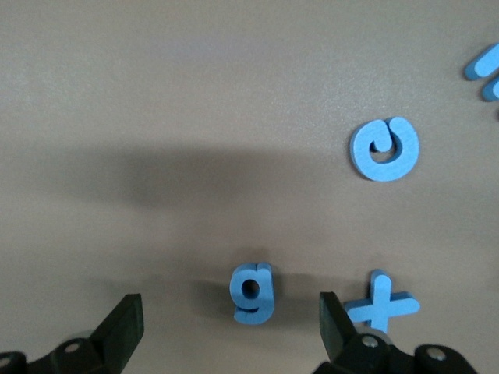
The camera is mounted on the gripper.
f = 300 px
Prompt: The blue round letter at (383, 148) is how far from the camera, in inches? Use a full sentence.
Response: From the lens, the blue round letter at (383, 148) is about 5.8 inches away.

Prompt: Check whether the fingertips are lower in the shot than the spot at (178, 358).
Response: No.

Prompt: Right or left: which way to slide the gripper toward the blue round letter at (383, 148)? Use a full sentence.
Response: Compared with the jaws, the blue round letter at (383, 148) is off to the right.

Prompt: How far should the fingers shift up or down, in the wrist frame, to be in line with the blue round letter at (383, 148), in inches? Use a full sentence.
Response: In end-effector coordinates, the vertical delta from the gripper's pointing axis to the blue round letter at (383, 148) is 3.2 inches up.

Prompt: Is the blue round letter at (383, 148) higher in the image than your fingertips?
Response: Yes.

